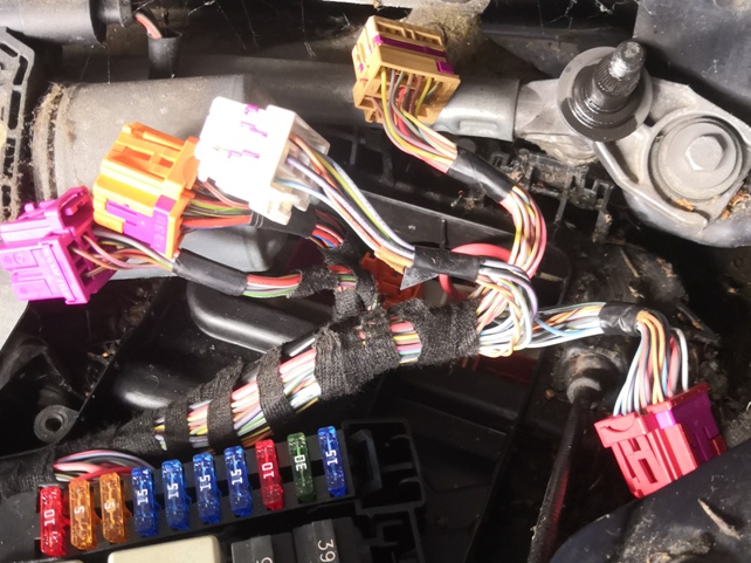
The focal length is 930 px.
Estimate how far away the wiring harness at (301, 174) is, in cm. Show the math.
Edge pixels: (9, 223), (725, 451)
Real span ≈ 21.7 cm
Span in pixels = √((725 − 9)² + (451 − 223)²) = 751 px
Depth = focal length × real span / span in pixels = 930 × 21.7 / 751 = 26.9 cm
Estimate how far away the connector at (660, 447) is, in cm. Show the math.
Edge pixels: (602, 445), (709, 398)
Real span ≈ 3.4 cm
Span in pixels = √((709 − 602)² + (445 − 398)²) = 117 px
Depth = focal length × real span / span in pixels = 930 × 3.4 / 117 = 27.0 cm
